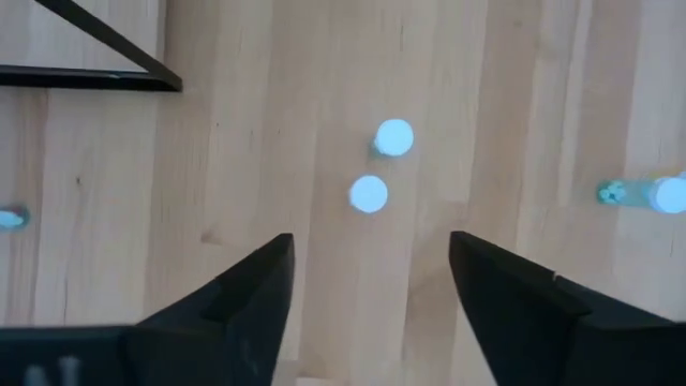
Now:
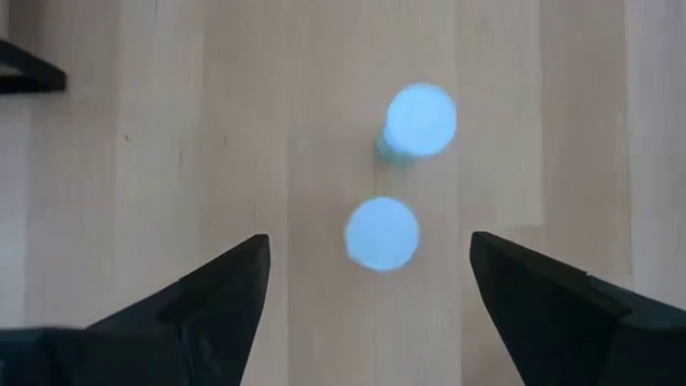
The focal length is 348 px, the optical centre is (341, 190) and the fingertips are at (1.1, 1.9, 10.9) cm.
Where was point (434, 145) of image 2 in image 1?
[400, 151]
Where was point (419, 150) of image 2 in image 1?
[392, 153]
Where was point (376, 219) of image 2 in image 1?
[367, 188]
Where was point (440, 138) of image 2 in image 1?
[403, 149]
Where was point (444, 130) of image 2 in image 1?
[405, 144]
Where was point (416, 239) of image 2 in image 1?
[386, 202]
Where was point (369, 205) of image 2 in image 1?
[363, 179]
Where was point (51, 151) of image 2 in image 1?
[170, 134]
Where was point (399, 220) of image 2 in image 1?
[379, 190]
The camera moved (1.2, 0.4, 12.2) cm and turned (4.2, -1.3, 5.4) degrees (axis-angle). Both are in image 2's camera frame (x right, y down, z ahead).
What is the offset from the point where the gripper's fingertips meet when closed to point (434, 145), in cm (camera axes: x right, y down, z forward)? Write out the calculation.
In image 1: (400, 151)
Lens distortion: small
With the camera's turn undone = (400, 151) rotated by (-4.2, 1.3, -5.4) degrees = (405, 171)
Disparity in x = 405 - 434 = -29 px
Pixels from centre = 405 - 341 = 64 px
Depth = (focal length × move right - pixels from centre × move ahead) / disparity = (348 × 1.2 - 64 × 12.2) / (-29) = (417.6 - 780.8) / (-29) = -363.2 / (-29) = 12.5 cm
Right of the camera = (x - centre x) × depth / focal length = (434 - 341) × 12.5 / 348 = 3.3 cm
Down from the camera = (y - centre y) × depth / focal length = (145 - 190) × 12.5 / 348 = -1.6 cm
From the fingertips = (right, down, depth) - fingertips = (3.3, -1.6, 12.5) - (1.1, 1.9, 10.9) = (2.2, -3.5, 1.6) cm
Would closing now pinch that exact spot? no
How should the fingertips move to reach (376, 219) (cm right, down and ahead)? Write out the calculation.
In image 1: (367, 188)
Lens distortion: small
With the camera's turn undone = (367, 188) rotated by (-4.2, 1.3, -5.4) degrees = (376, 211)
Disparity in y = 211 - 219 = -8 px, too small to triangulate
Depth by eye ≈ 12.6 cm
Right of the camera = (x - centre x) × depth / focal length = (376 - 341) × 12.6 / 348 = 1.3 cm
Down from the camera = (y - centre y) × depth / focal length = (219 - 190) × 12.6 / 348 = 1.1 cm
From the fingertips = (right, down, depth) - fingertips = (1.3, 1.1, 12.6) - (1.1, 1.9, 10.9) = (0.2, -0.8, 1.7) cm
Would closing now pinch that exact spot? no
